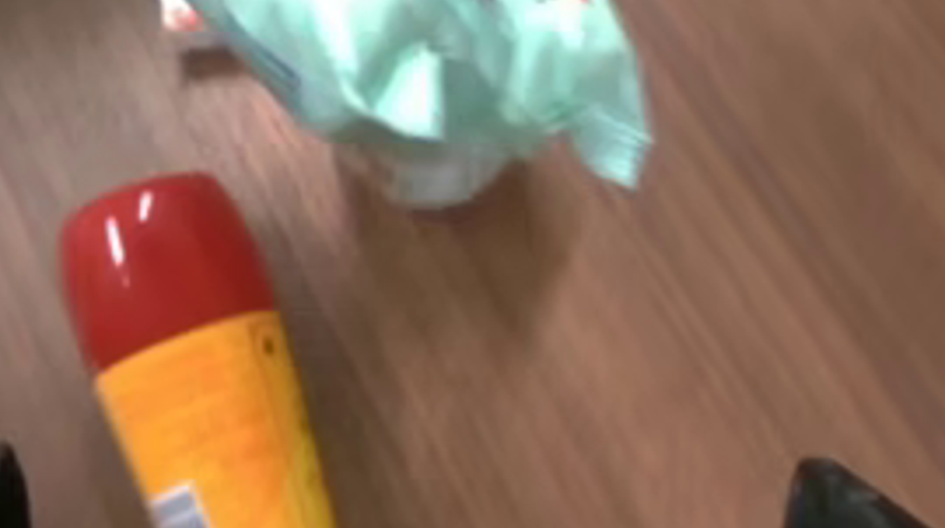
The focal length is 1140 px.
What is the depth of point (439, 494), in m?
0.362
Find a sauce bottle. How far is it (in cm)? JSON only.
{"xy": [169, 291], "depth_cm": 32.6}
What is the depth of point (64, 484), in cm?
36.1
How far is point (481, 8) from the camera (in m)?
0.166
